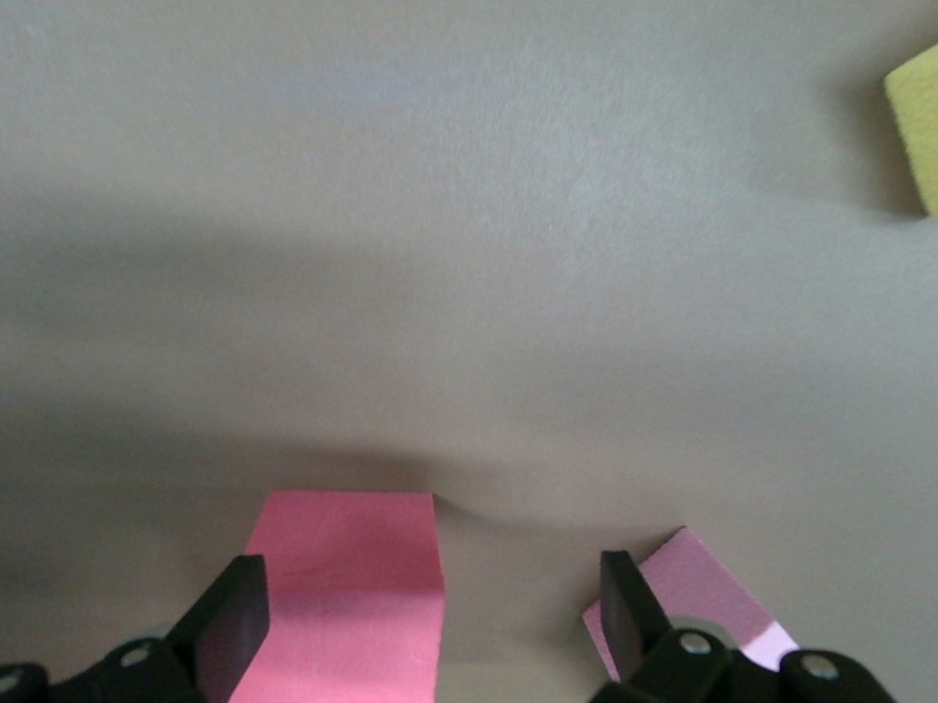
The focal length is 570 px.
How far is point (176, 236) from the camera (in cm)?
17.7
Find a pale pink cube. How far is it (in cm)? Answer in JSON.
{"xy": [691, 586], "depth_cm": 20.6}
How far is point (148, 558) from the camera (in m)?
0.202
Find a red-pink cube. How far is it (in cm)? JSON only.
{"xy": [352, 586], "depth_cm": 15.3}
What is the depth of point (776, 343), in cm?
21.6
